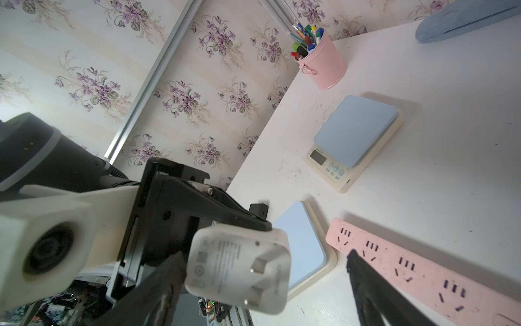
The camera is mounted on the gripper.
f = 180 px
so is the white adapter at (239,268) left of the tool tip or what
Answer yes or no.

Yes.

